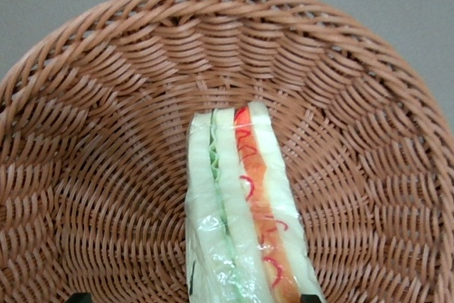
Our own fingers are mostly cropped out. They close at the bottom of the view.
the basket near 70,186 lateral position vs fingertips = 90 mm left
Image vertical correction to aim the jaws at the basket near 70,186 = up
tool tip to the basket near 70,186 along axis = 78 mm
